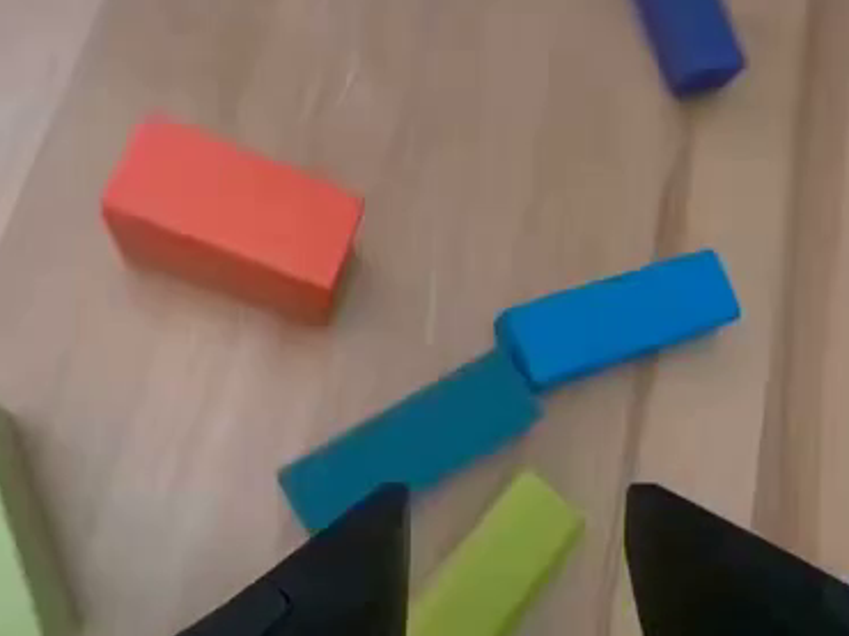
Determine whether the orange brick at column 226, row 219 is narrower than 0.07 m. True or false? true
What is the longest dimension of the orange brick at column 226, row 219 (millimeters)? approx. 60 mm
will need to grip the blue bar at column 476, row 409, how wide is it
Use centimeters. approx. 2.4 cm
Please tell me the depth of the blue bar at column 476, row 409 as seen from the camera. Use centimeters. approx. 20.7 cm
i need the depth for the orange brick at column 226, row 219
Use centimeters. approx. 18.7 cm
